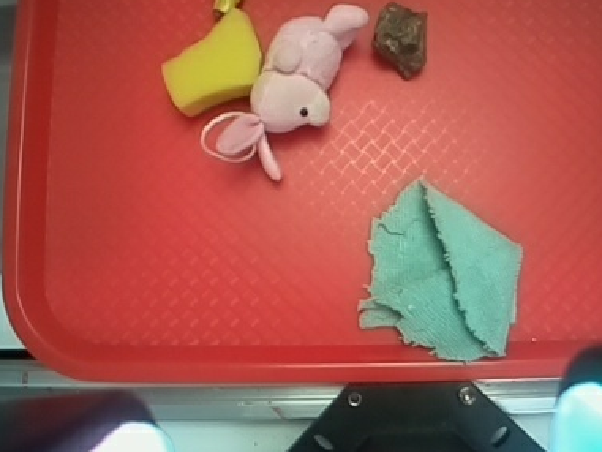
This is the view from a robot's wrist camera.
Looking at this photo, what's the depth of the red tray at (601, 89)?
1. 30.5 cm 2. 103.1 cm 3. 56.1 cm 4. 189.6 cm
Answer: 1. 30.5 cm
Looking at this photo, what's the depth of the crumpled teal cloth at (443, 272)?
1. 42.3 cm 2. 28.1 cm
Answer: 2. 28.1 cm
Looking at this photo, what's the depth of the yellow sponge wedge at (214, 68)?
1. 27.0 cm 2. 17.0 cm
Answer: 1. 27.0 cm
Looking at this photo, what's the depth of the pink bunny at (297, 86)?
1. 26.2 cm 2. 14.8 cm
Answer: 1. 26.2 cm
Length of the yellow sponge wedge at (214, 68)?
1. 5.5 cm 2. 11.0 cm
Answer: 1. 5.5 cm
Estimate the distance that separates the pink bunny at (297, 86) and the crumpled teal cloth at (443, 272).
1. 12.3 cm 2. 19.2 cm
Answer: 1. 12.3 cm
